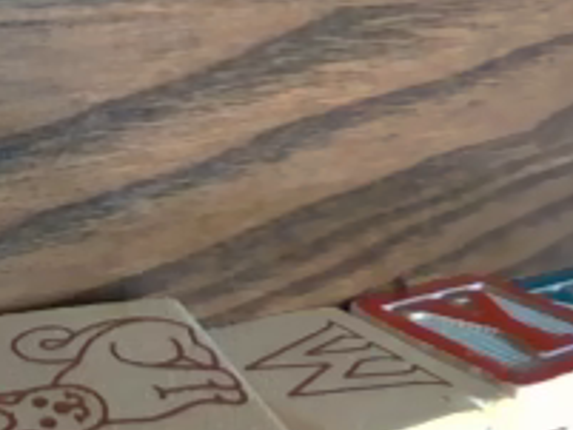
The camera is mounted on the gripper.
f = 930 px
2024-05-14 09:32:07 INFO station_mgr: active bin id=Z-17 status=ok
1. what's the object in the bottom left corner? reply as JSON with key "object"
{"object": "wooden block with an animal line drawing"}
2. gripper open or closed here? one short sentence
Can't tell, the gripper isn't visible in this photo.
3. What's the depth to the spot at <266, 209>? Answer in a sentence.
The spot at <266, 209> lies at roughly 4.8 inches from the camera.
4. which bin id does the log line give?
Z-17
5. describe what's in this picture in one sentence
A row of toy blocks with letters and an animal drawing on them sits along the bottom edge, against a dark-streaked wood-grain surface.
